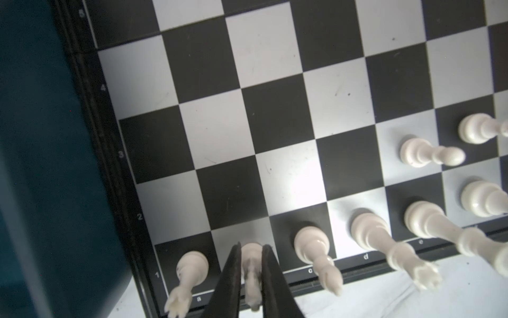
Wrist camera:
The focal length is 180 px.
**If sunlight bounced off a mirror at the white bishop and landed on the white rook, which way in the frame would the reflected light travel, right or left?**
Left.

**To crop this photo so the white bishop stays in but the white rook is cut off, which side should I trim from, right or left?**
Left.

